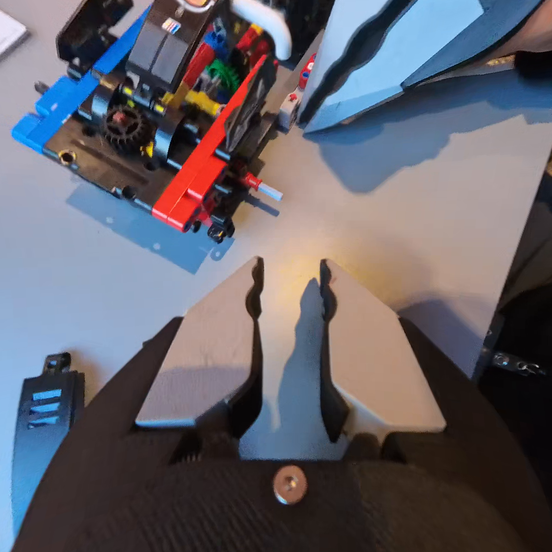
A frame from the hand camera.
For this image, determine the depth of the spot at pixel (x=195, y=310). I'd say 9.8 cm.
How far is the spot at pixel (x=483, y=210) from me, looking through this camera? It's roughly 18.8 cm from the lens.
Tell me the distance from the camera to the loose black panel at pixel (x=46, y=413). It's roughly 13.9 cm from the lens.
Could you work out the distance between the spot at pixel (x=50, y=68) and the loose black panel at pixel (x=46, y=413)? Straight line: 21.5 cm.
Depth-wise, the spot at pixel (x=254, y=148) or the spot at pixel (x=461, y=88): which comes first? The spot at pixel (x=254, y=148), by the look of it.
